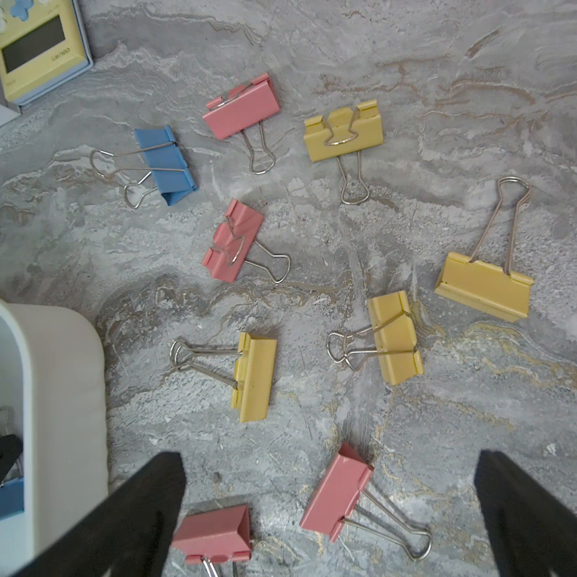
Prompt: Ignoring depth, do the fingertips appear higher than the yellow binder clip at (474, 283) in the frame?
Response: Nope.

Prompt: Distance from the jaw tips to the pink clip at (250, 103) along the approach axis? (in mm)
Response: About 189 mm.

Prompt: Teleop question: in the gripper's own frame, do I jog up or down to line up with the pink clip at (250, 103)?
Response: Up.

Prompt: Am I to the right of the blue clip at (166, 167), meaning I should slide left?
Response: Yep.

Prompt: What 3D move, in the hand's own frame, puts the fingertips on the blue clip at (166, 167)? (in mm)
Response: Left by 123 mm, up by 54 mm, forward by 182 mm.

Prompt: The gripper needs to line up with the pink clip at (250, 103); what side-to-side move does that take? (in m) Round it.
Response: Left by 0.06 m.

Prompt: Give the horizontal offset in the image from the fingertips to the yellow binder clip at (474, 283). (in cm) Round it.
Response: Right by 8 cm.

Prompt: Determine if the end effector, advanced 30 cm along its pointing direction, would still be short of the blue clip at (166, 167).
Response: Nope.

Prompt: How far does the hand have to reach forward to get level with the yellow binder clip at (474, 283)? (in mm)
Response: About 113 mm.

